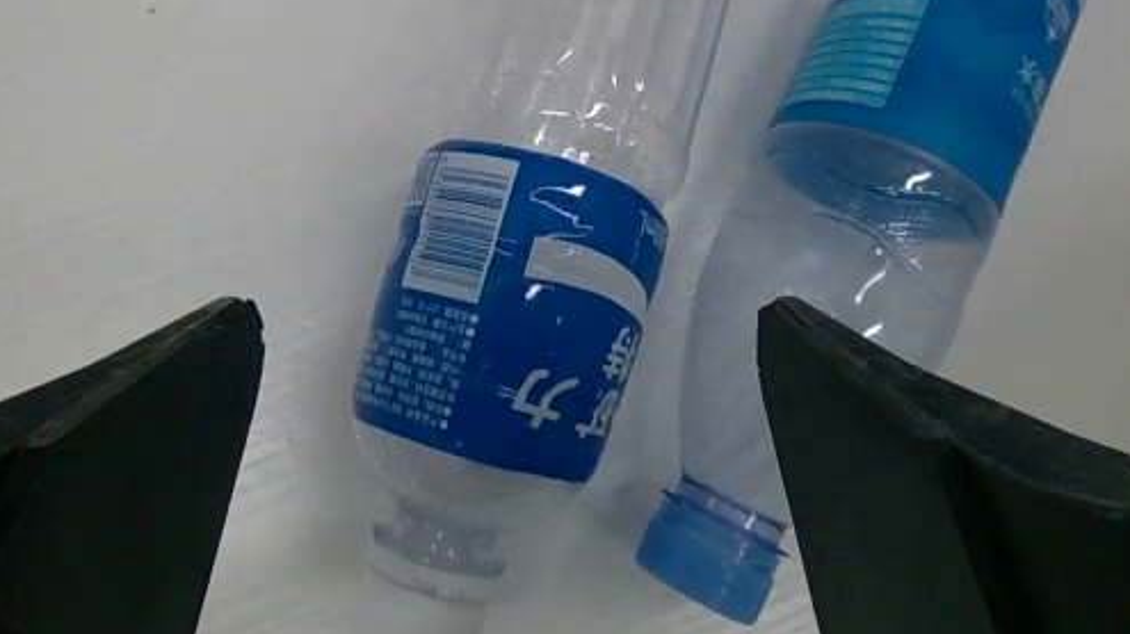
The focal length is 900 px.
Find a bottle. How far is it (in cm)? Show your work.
Location: (866, 213)
Edge pixels: (765, 154), (984, 256)
Span in the image = √((984 - 765)² + (256 - 154)²) = 242 px
True span ≈ 5.8 cm
Depth = focal length × true span / span in the image = 900 × 5.8 / 242 = 21.6 cm
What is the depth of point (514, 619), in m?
0.235
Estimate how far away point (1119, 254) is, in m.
0.275
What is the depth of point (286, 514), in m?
0.233
